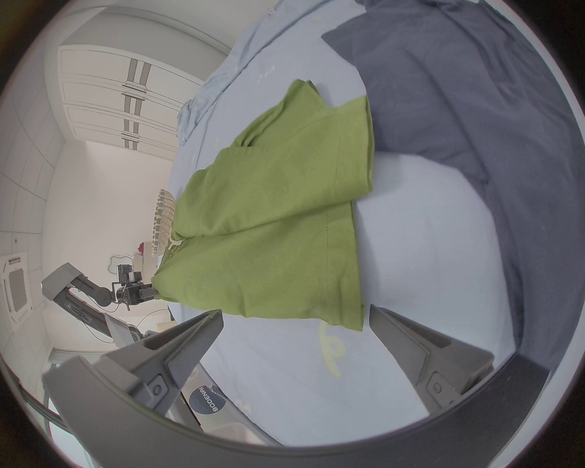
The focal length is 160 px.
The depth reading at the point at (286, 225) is 0.144 m.
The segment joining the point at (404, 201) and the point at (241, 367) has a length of 0.284 m.
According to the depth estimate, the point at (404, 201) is 0.090 m from the camera.
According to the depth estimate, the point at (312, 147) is 0.122 m from the camera.
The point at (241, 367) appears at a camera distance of 0.186 m.
